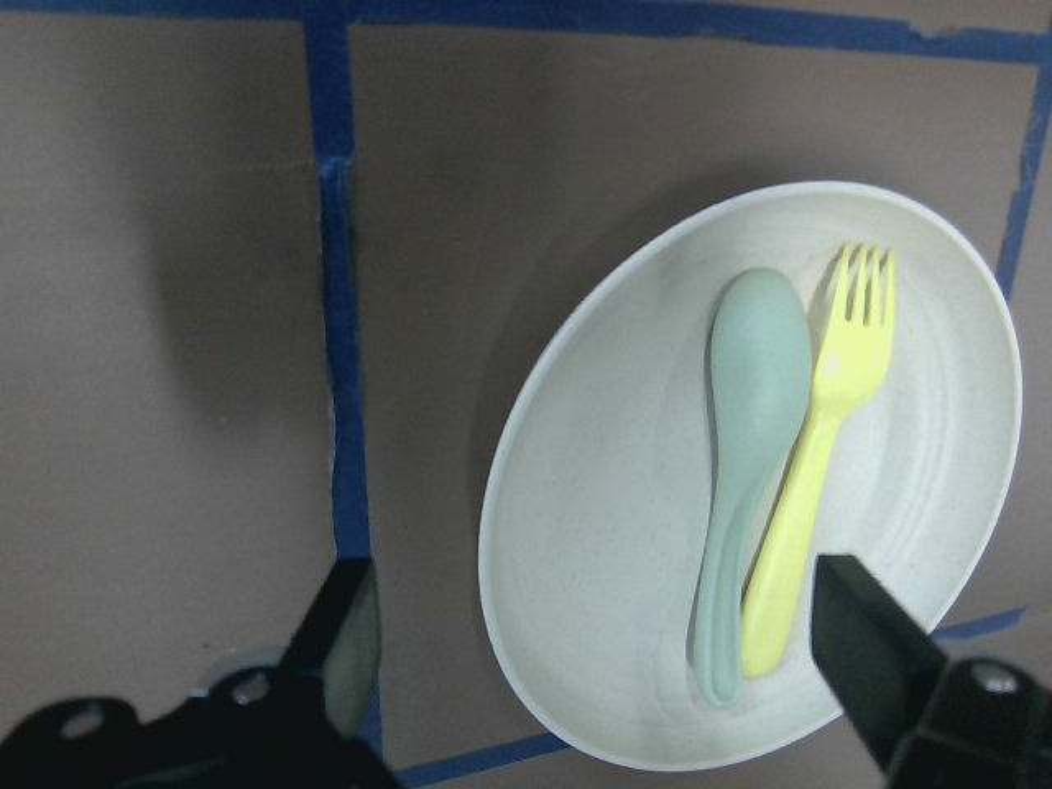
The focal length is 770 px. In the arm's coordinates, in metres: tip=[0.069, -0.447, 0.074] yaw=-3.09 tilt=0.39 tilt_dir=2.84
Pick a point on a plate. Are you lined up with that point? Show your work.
Plate: pixel (600, 475)
Going straight down, the gripper lands at: (501, 459)
Gap right in the image ≈ 0.039 m
Gap up in the image ≈ -0.020 m
Image right, in the arm's axes = (cos(yaw), sin(yaw)) = (cos(-3.09), sin(-3.09)) = (-0.999, -0.052)
Image up, in the arm's axes = (-sin(yaw), cos(yaw)) = (0.052, -0.999)
Move = gap right × image right + gap up × image up = 0.039 × (-0.999, -0.052) + (-0.020) × (0.052, -0.999) = (-0.040, 0.018) m
Goal = tip + move = (0.069, -0.447) + (-0.040, 0.018) = (0.029, -0.429) m
Distance to move = √((-0.040)² + 0.018²) = 0.044 m
Lined up (within 0.02 m)? 0.044 ≥ 0.02, so no
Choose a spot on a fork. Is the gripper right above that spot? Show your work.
Fork: pixel (857, 346)
Going straight down, the gripper lands at: (501, 459)
Gap right in the image ≈ 0.119 m
Gap up in the image ≈ 0.020 m
Image right, in the arm's axes = (cos(yaw), sin(yaw)) = (cos(-3.09), sin(-3.09)) = (-0.999, -0.052)
Image up, in the arm's axes = (-sin(yaw), cos(yaw)) = (0.052, -0.999)
Move = gap right × image right + gap up × image up = 0.119 × (-0.999, -0.052) + 0.020 × (0.052, -0.999) = (-0.118, -0.026) m
Goal = tip + move = (0.069, -0.447) + (-0.118, -0.026) = (-0.049, -0.473) m
Distance to move = √((-0.118)² + (-0.026)²) = 0.121 m
Lined up (within 0.02 m)? 0.121 ≥ 0.02, so no
